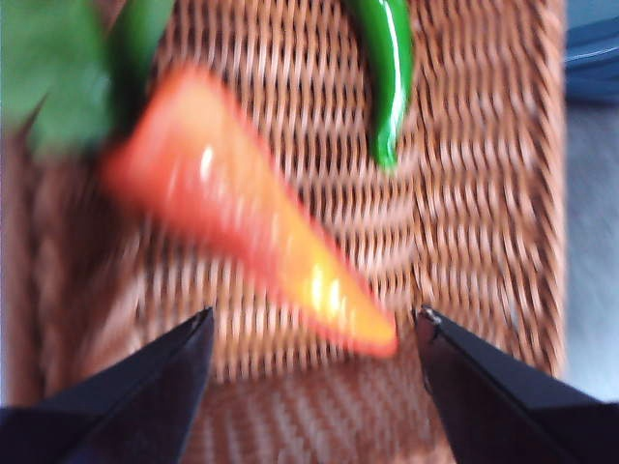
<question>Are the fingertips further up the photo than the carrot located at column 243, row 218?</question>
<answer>No.</answer>
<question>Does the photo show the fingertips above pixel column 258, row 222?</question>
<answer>No.</answer>
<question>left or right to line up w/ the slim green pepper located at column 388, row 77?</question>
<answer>My answer: right.</answer>
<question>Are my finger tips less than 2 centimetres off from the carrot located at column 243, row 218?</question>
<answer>no</answer>
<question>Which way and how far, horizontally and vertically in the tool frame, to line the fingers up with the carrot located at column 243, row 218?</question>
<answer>It's 2.2 centimetres to the left and 2.9 centimetres up in the gripper's frame.</answer>
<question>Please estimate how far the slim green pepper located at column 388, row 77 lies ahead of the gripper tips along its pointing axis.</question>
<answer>It's 9.0 centimetres.</answer>
